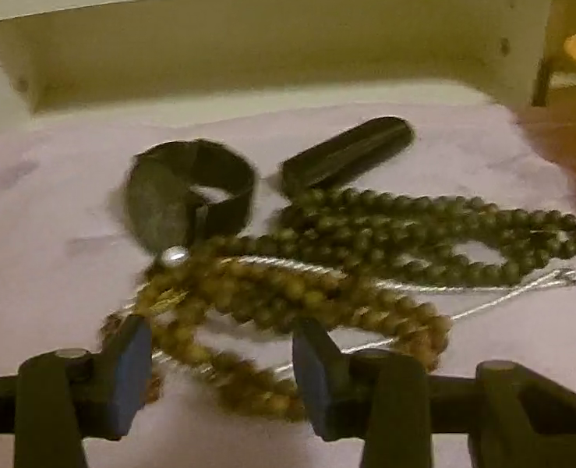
<question>Can you see a lilac cloth?</question>
<answer>Yes</answer>
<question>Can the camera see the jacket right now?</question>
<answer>No</answer>
<question>Work out how far the surface at (114,54) is from the camera's viewpoint.</question>
<answer>36.7 cm</answer>
<question>Depth-wise, which is further back, the surface at (294,313) or the surface at (101,414)?</question>
<answer>The surface at (294,313)</answer>
